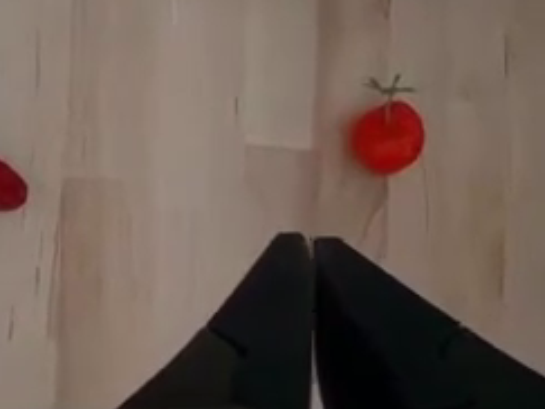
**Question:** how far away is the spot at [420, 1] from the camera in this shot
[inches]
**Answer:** I'd estimate 16.8 in.

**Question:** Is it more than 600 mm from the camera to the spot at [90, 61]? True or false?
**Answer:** False.

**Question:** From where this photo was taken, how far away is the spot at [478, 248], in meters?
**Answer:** Looks like 0.454 m.

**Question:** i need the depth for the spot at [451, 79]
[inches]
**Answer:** Estimated at 17.3 in.

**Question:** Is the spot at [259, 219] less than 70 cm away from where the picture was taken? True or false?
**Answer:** True.

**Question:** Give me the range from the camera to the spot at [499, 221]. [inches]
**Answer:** It's roughly 18.2 in from the lens.

